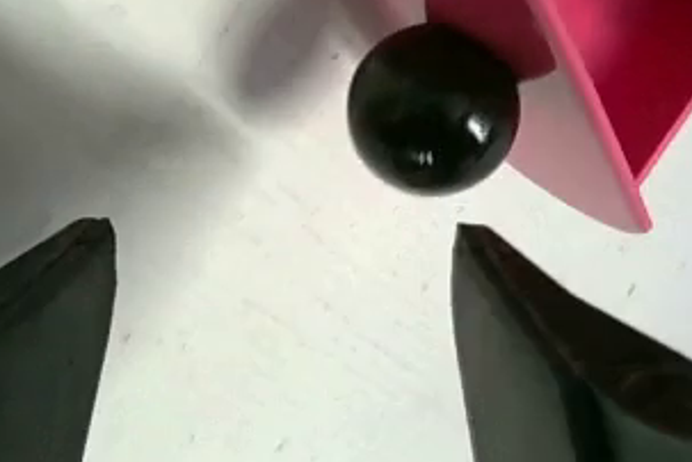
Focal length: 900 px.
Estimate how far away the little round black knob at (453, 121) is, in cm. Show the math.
True size ≈ 3.0 cm
Endpoints: (354, 72), (508, 149)
Size in pixels = √((508 - 354)² + (149 - 72)²) = 172 px
Depth = focal length · true size / size in pixels = 900 · 3.0 / 172 = 15.7 cm
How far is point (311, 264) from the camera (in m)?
0.225
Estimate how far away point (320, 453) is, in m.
0.280
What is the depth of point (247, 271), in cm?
20.7
